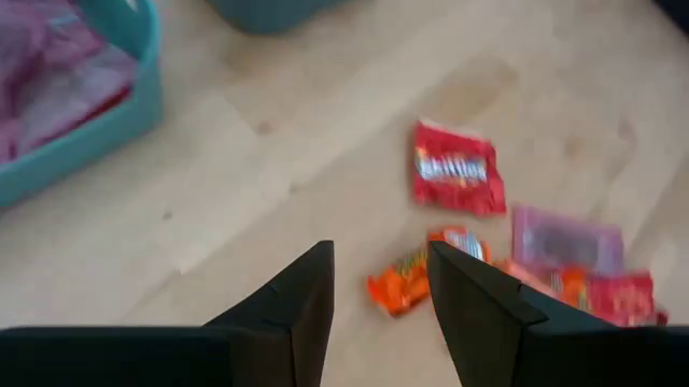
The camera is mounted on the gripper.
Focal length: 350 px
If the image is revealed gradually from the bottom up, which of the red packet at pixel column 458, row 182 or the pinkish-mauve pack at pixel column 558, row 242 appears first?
the pinkish-mauve pack
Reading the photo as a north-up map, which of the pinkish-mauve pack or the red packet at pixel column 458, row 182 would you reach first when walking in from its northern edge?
the red packet
